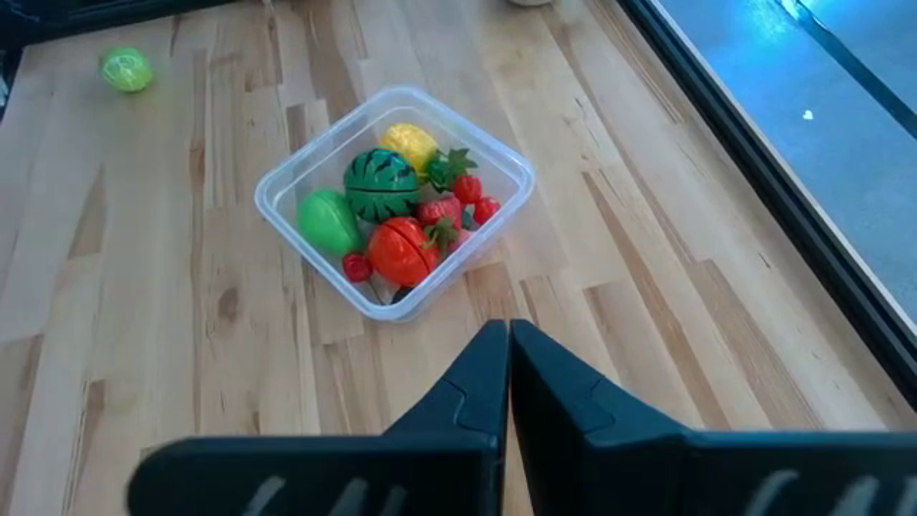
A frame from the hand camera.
(1) How broad is the striped green melon? Round it. Tell me briefly.
Solution: In reality, the striped green melon is 0.06 m wide.
(2) How wide should I open the fingers to get around the red tomato @ (403, 255)? Round it. Tell me briefly.
Solution: The physical width of the red tomato @ (403, 255) comes out to 0.05 m.
(3) How wide is the green pear-like fruit @ (325, 217), so I know how far to open the claw? Round it. Tell me briefly.
Solution: The green pear-like fruit @ (325, 217) is approximately 0.05 m in width.
(4) Give me the range from the camera to the green pear-like fruit @ (325, 217). Round it. Tell me briefly.
Solution: The distance between the lens and the green pear-like fruit @ (325, 217) is 0.37 m.
